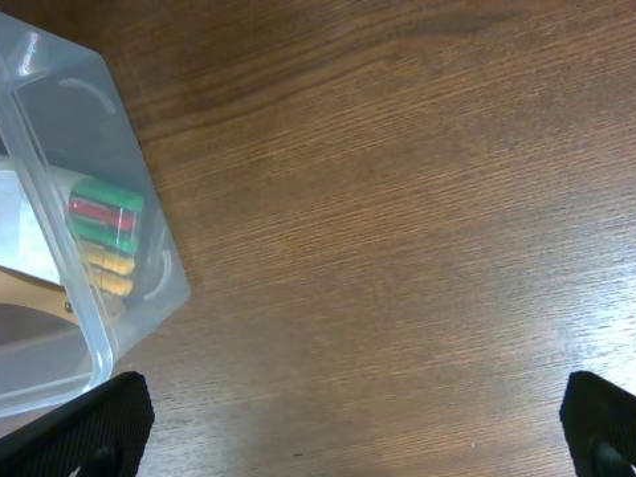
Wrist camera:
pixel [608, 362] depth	0.242m
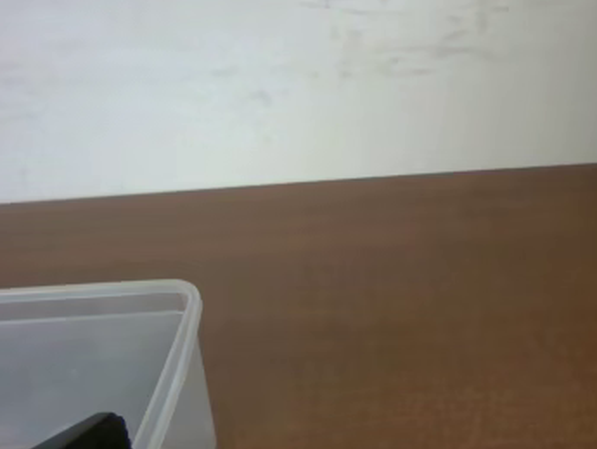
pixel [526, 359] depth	0.346m
